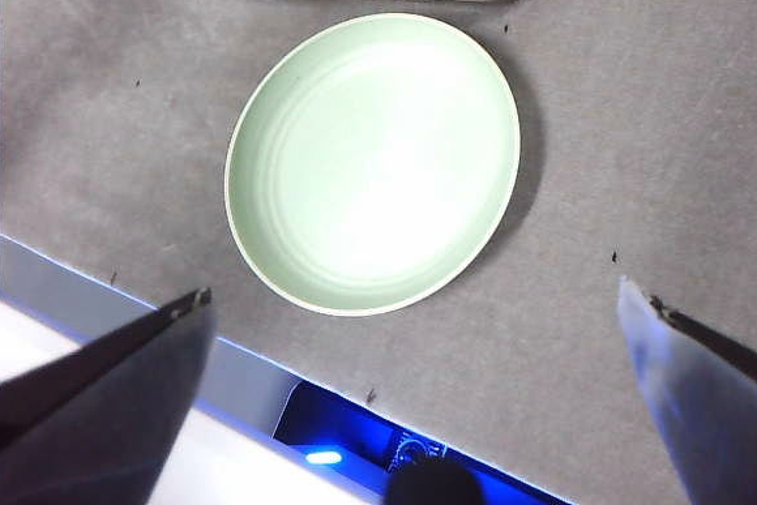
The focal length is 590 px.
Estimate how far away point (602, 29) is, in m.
0.370
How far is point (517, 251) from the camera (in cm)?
34.6
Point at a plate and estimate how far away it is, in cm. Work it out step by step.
Position in the image: (373, 159)
Edge pixels: (283, 298), (461, 31)
Span in the image = √((461 - 283)² + (298 - 31)²) = 321 px
Actual span ≈ 19.8 cm
Depth = focal length · actual span / span in the image = 590 · 19.8 / 321 = 36.4 cm
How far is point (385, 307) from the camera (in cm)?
33.3
